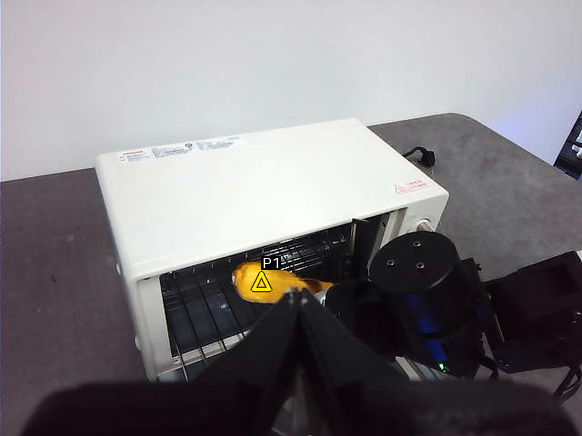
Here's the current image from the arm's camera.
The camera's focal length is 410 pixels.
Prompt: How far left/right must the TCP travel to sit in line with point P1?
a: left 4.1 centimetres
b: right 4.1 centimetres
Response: a

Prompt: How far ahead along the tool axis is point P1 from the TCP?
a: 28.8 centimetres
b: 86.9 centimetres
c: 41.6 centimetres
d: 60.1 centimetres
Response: a

